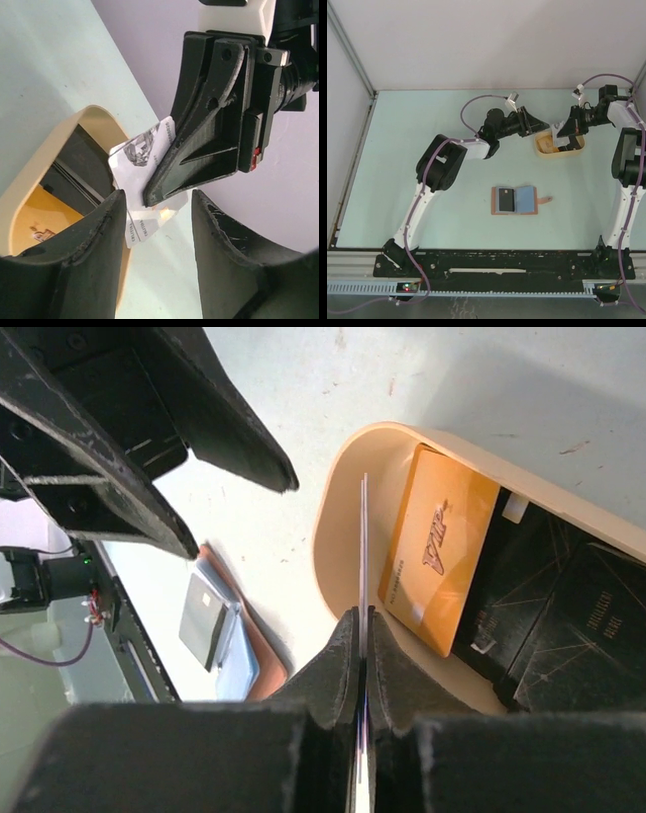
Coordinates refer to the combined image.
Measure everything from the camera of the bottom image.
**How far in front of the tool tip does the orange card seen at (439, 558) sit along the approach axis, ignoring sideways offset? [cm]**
5.0 cm

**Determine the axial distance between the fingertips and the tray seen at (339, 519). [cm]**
8.2 cm

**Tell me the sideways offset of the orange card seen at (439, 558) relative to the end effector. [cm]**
Right by 3.5 cm

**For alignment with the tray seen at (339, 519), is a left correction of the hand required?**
Yes

